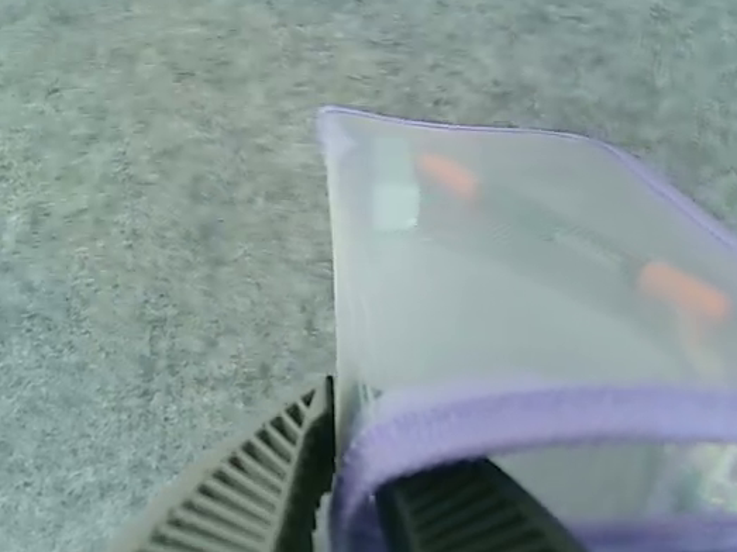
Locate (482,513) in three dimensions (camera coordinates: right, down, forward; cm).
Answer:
(1.7, 3.4, 9.1)

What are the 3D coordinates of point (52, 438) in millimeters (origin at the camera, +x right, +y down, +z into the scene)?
(-125, 65, 255)

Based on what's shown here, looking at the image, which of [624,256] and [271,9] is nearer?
[624,256]

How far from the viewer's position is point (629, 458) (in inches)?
8.92

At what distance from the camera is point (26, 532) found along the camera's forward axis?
246 millimetres

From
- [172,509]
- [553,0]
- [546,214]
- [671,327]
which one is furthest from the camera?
[553,0]

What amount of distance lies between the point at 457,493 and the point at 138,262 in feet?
0.698

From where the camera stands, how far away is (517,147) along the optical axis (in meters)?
0.279

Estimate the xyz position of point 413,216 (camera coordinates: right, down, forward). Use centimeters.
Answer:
(1.7, -2.3, 24.6)

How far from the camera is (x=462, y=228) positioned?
0.794 feet

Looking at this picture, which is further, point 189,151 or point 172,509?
point 189,151

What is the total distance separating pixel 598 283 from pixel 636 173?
0.077 metres

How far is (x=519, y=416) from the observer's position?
4.08 inches

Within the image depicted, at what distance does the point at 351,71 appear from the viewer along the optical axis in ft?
0.981

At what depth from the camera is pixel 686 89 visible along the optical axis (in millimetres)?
299

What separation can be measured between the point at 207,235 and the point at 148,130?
2.24 inches

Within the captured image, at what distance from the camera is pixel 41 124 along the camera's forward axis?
290mm

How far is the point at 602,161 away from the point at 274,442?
0.226m

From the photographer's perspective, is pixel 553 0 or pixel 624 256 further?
pixel 553 0

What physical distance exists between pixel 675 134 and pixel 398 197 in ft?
0.461

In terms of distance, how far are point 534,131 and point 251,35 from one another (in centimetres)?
13.9

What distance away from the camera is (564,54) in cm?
30.3

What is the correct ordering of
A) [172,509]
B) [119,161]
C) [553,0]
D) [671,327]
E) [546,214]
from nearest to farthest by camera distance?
[172,509] → [671,327] → [546,214] → [119,161] → [553,0]
